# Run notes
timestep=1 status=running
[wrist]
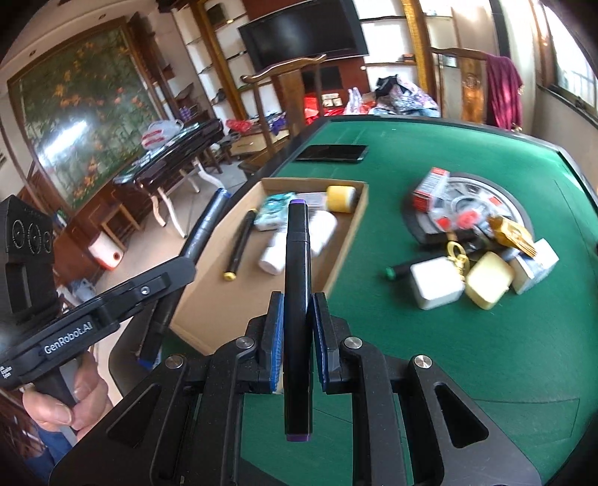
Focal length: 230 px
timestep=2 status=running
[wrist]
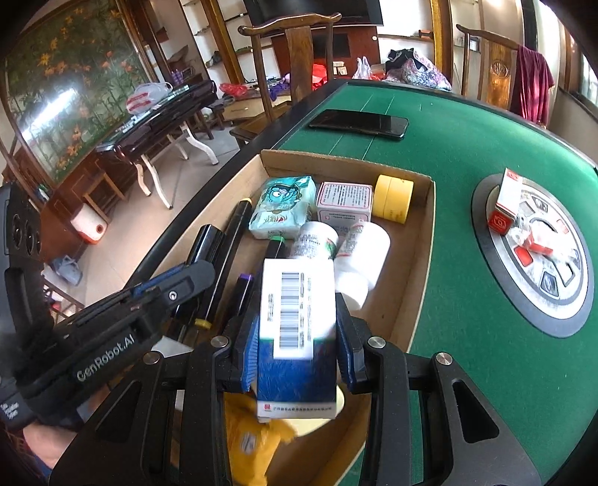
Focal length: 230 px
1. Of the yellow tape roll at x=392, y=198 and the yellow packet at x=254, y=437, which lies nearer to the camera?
the yellow packet
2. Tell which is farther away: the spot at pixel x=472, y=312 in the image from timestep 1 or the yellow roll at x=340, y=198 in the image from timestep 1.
the yellow roll at x=340, y=198 in the image from timestep 1
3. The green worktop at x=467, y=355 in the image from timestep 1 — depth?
0.159 metres
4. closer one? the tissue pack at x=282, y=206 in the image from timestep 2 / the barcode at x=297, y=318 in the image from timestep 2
the barcode
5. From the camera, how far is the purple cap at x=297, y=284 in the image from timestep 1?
0.121 metres
